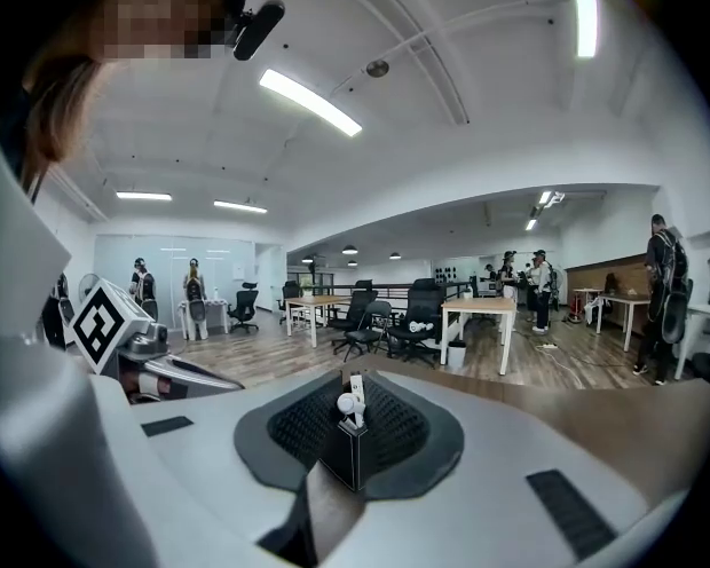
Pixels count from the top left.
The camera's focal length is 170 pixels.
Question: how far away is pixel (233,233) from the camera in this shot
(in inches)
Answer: Approximately 158.4 inches

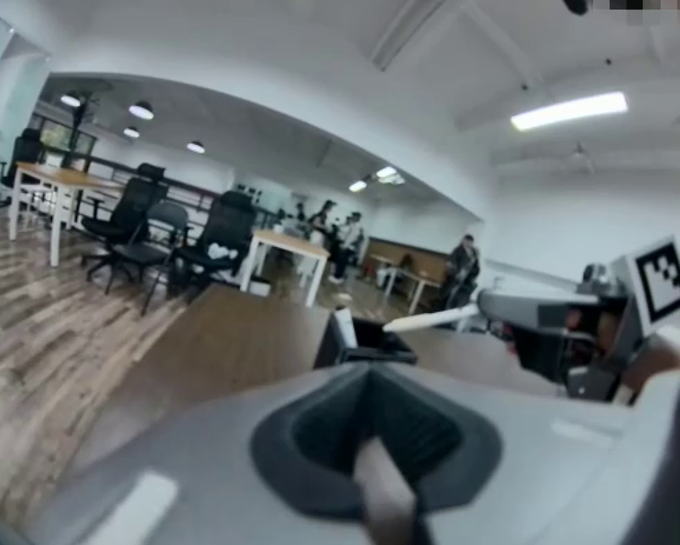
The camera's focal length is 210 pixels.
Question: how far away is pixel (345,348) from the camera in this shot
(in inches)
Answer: Approximately 7.7 inches

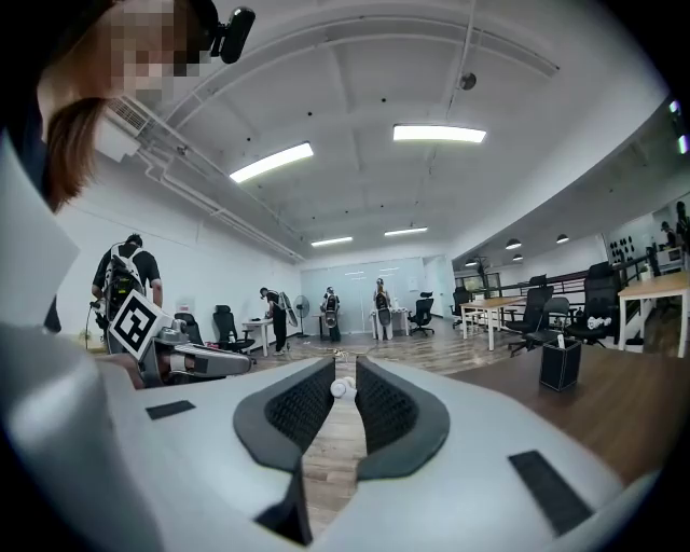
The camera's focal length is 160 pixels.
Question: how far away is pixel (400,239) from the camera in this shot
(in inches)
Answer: Approximately 208.1 inches

